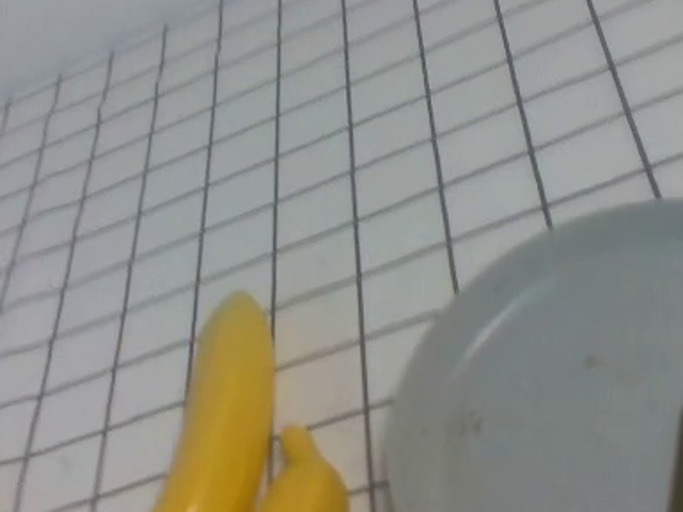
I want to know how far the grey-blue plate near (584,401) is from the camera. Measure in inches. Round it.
About 16 inches from the camera.
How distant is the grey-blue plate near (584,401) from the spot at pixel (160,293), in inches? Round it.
It's about 10 inches.
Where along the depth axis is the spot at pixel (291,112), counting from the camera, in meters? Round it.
Depth: 0.64 meters.
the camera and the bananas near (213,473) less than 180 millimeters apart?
no
